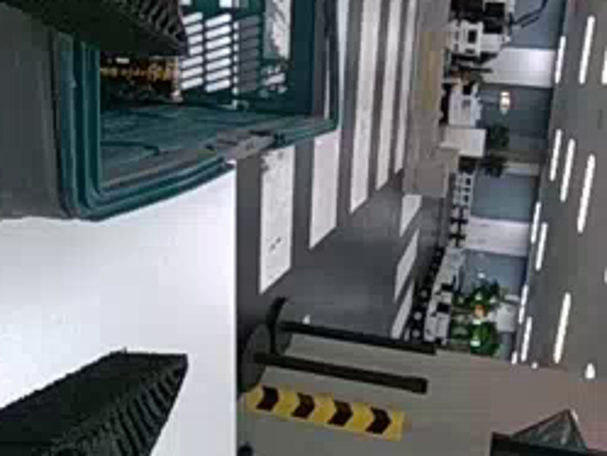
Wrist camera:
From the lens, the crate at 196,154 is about 27.4 centimeters away.
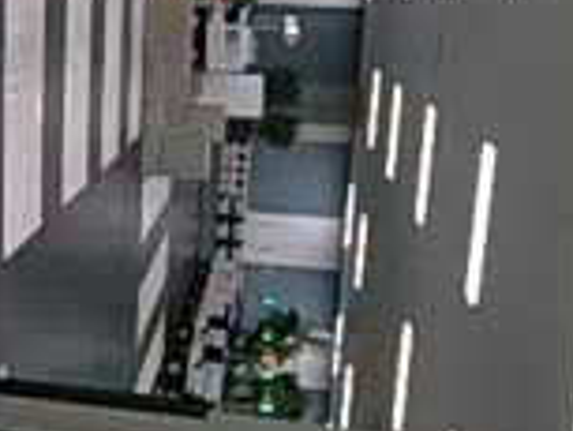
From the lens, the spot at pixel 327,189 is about 1220.0 centimeters away.
